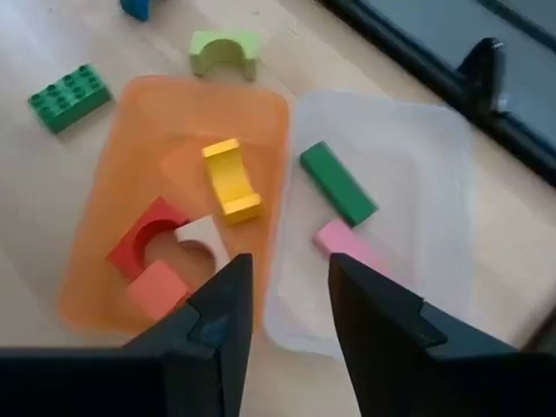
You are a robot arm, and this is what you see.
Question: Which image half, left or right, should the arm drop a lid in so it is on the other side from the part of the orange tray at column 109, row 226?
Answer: Right.

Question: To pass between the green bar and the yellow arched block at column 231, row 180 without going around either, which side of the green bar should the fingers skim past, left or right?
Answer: Left.

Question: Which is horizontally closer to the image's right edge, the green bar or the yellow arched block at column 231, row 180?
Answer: The green bar.

